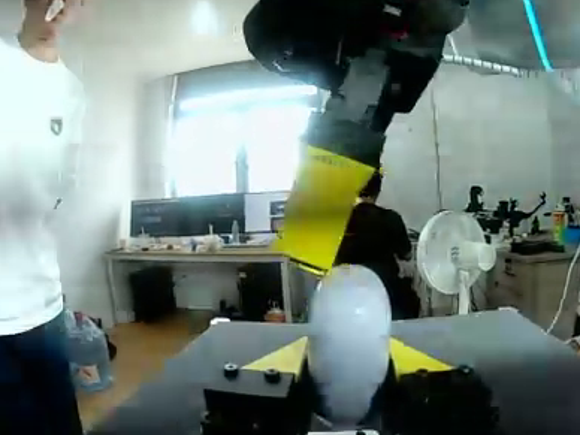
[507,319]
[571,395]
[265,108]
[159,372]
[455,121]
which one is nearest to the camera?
[571,395]

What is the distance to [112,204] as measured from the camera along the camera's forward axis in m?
2.652

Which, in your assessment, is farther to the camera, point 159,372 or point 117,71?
point 117,71

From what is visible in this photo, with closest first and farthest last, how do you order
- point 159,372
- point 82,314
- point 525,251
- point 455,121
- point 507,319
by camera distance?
point 159,372 → point 507,319 → point 525,251 → point 82,314 → point 455,121

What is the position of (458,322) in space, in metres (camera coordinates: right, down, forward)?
(0.337, 0.217, 0.551)

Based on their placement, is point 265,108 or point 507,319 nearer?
point 507,319

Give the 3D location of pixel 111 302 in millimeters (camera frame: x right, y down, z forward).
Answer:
(-1690, 759, 2511)

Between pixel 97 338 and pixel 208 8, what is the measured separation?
96.13 inches

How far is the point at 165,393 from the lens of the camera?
0.371 metres

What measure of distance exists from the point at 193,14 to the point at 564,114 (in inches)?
143.03

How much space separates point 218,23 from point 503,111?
2.729 m

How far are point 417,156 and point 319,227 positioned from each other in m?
2.843

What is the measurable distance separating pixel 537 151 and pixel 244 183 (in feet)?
9.625

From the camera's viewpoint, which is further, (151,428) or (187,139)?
(187,139)

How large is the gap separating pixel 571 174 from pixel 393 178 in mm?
1920

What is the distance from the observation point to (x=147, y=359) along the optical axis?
6.358 feet

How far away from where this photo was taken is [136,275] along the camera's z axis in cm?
288.9

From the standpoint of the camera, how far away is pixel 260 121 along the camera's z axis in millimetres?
3020

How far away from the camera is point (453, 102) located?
8.255ft

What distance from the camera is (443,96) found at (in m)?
2.538

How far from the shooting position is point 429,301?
1.837 m

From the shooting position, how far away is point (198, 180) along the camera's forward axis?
315.7cm

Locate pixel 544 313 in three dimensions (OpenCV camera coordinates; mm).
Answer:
(1206, 472, 1096)
